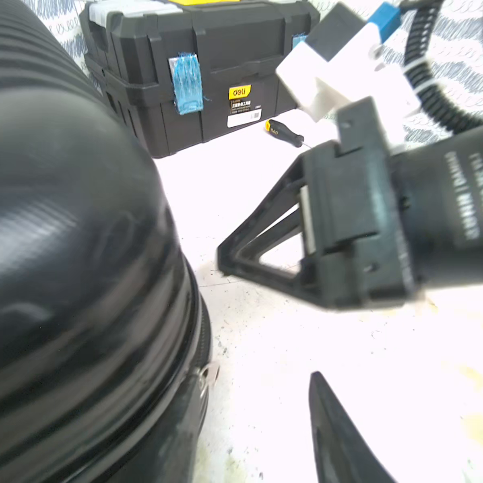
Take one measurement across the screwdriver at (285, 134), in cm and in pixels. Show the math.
Real size ≈ 8.7 cm
Edges: (266, 122), (303, 145)
Apparent size = √((303 - 266)² + (145 - 122)²) = 44 px
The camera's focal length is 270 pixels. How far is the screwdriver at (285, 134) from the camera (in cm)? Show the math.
Depth = focal length × real size / apparent size = 270 × 8.7 / 44 = 53.4 cm
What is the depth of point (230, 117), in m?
0.51
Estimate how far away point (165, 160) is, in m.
0.47
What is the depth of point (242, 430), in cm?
21.0
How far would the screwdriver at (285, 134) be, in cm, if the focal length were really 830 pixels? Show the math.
Depth = focal length × real size / apparent size = 830 × 8.7 / 44 = 164.1 cm
